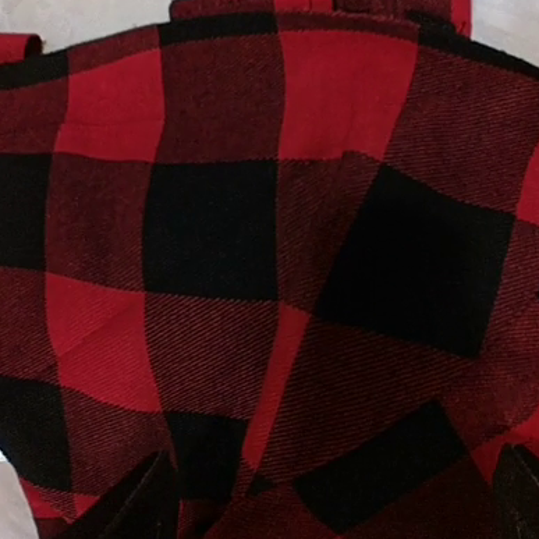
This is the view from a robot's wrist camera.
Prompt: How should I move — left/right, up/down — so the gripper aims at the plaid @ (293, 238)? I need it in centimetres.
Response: Left: 1.1 cm, then up: 3.5 cm

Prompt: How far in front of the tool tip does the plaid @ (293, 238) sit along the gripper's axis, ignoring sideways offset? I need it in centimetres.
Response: 4.7 cm

